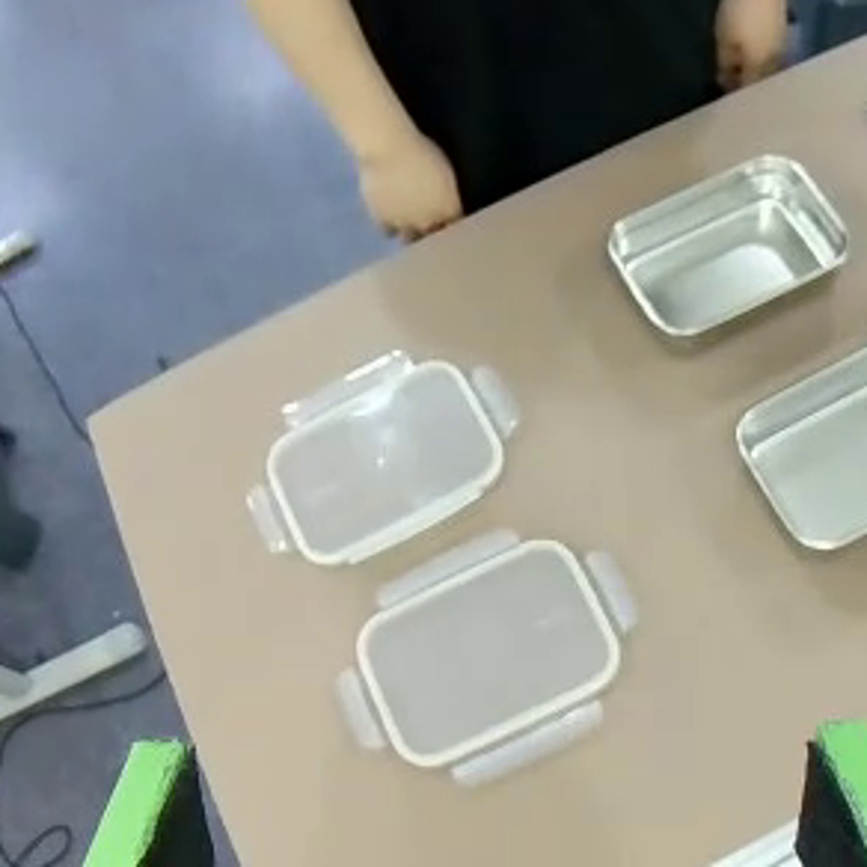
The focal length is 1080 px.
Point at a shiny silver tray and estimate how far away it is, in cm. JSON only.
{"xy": [755, 236], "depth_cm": 93.0}
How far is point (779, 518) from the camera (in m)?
0.79
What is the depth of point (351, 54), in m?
0.86
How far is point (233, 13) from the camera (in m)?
2.44
